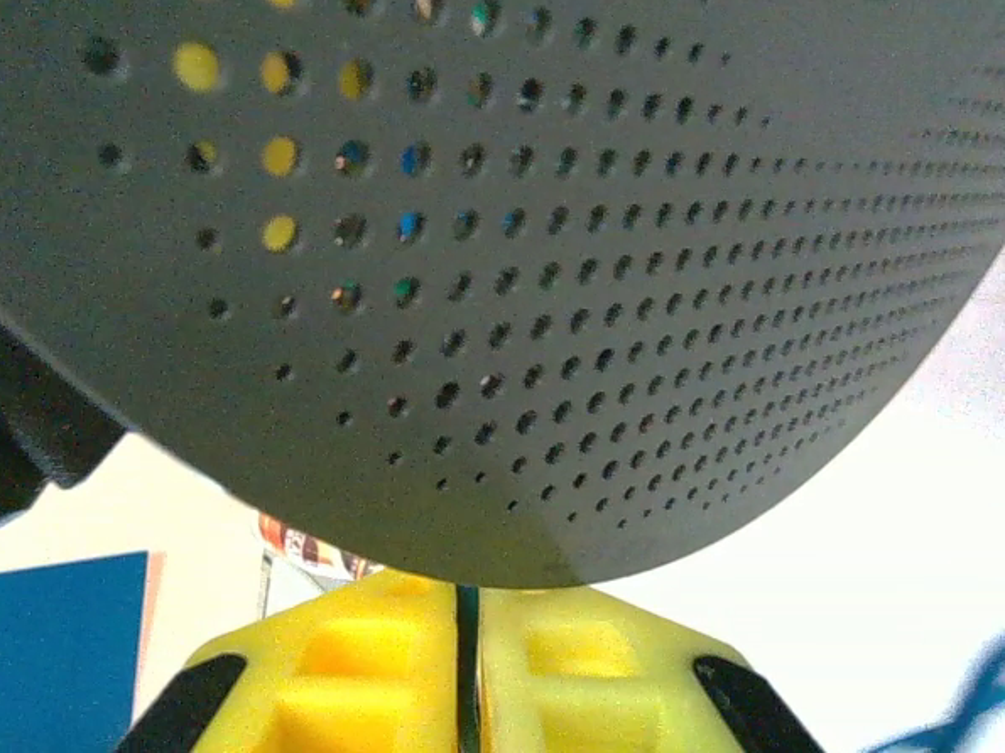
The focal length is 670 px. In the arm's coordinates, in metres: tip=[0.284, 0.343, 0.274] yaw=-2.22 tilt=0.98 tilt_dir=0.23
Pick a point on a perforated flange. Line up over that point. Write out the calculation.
Perforated flange: at (516, 247)
Spot straight below the gripper: (958, 471)
Error right in the picture ≈ 0.035 m (as if seen from straight overhead; perspective puts the point's pixel left of the landing spot)
Error up in the picture ≈ 0.038 m
Picture right, in the arm's axes = (cos(yaw), sin(yaw)) = (cos(-2.22), sin(-2.22)) = (-0.605, -0.797)
Picture up, in the arm's axes = (-sin(yaw), cos(yaw)) = (0.797, -0.605)
Move = error right * picture right + error up * picture up = 0.035 * (-0.605, -0.797) + 0.038 * (0.797, -0.605) = (0.009, -0.051) m
Target = tip + move = (0.284, 0.343) + (0.009, -0.051) = (0.293, 0.292) m
Length of the move = sqrt(0.009^2 + (-0.051)^2) = 0.052 m
Lined up before moving (within 0.02 m)? 0.052 >= 0.02, so no
